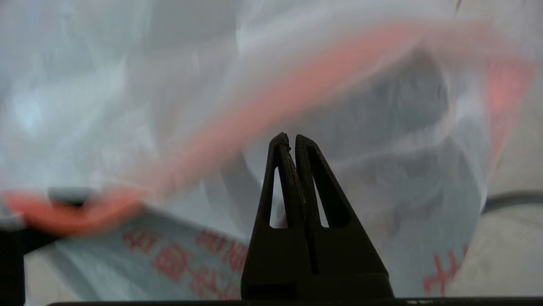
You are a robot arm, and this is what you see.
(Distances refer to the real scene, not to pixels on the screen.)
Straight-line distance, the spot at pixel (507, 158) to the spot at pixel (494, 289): 21.3 cm.
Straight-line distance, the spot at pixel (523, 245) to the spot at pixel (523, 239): 1.1 cm.
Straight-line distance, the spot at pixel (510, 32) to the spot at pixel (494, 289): 37.5 cm.
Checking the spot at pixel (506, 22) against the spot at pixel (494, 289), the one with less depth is the spot at pixel (506, 22).
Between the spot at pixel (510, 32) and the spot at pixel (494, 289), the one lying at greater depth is the spot at pixel (494, 289).
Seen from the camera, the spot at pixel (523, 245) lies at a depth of 39.3 cm.
